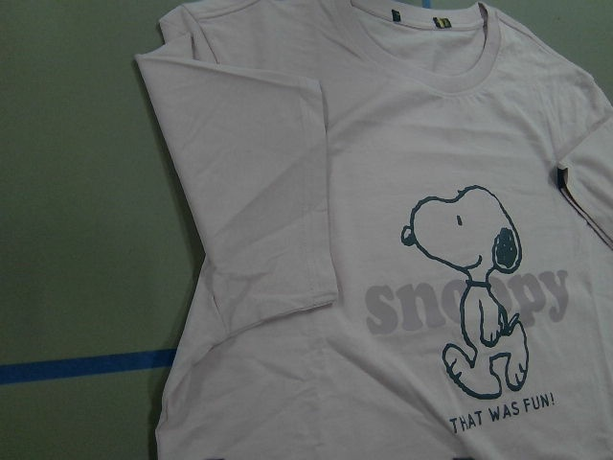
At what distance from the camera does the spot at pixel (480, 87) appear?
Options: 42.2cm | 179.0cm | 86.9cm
42.2cm
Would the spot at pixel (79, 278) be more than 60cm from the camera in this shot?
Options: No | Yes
No
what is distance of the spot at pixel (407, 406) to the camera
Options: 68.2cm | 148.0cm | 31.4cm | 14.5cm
31.4cm
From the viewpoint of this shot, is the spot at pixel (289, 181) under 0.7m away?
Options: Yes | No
Yes
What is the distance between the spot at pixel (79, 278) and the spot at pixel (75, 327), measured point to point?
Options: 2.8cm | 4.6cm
2.8cm
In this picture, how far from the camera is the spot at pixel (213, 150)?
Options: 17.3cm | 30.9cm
30.9cm
